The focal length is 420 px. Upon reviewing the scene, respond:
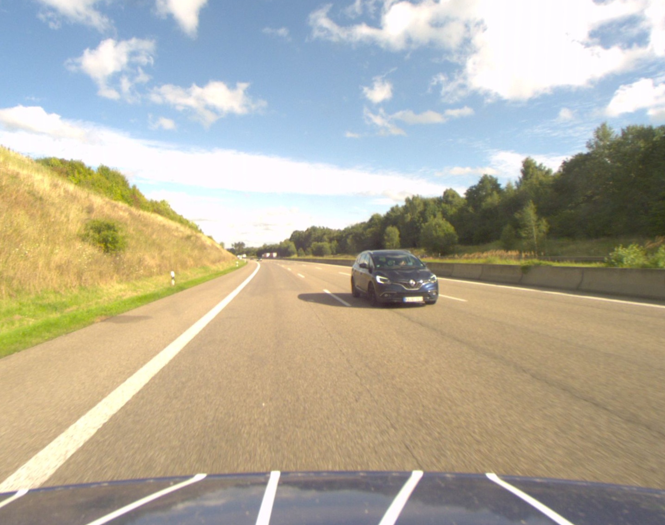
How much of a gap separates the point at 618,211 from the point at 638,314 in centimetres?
6044

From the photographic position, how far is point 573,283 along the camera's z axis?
53.7 ft

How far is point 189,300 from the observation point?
1609cm

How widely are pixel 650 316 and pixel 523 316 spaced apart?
2667 millimetres

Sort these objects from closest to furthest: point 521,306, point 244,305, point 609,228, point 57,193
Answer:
point 521,306, point 244,305, point 57,193, point 609,228

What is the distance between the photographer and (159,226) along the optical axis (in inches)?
2217

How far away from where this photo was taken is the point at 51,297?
14523mm

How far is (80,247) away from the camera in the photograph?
22372 mm

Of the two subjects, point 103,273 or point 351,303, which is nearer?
point 351,303

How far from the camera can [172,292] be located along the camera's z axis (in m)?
18.6

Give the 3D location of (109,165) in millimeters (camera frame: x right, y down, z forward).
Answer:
(-41829, -17890, 72778)

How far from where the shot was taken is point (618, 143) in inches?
2570

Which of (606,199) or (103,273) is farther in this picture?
(606,199)

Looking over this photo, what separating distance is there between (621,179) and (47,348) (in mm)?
74354

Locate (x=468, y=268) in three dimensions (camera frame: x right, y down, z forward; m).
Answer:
(7.16, 0.37, 24.53)

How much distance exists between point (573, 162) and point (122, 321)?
3048 inches

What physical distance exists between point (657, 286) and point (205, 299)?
47.1ft

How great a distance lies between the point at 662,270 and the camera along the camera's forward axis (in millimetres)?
13465

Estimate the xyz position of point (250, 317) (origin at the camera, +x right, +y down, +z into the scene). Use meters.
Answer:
(-2.38, 1.52, 11.42)

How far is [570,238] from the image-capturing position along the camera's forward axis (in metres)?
63.0

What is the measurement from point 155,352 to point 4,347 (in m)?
3.04

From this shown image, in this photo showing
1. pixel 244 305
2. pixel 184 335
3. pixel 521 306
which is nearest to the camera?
pixel 184 335
